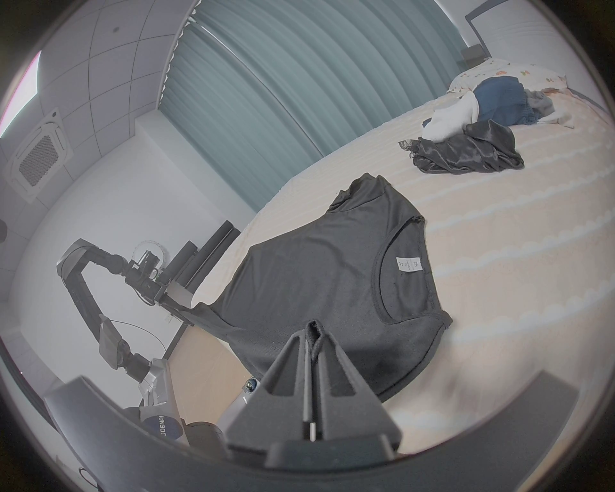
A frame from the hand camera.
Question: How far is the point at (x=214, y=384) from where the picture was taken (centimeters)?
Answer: Around 87.9 cm.

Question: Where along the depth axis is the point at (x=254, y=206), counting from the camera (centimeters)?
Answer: Around 271.5 cm.

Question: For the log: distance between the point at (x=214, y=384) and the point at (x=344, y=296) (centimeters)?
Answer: Around 133.6 cm.

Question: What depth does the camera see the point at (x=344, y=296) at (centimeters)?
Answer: Around 22.7 cm.

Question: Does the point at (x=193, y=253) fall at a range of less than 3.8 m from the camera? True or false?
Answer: True.

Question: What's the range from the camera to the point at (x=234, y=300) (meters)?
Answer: Around 0.443 m.

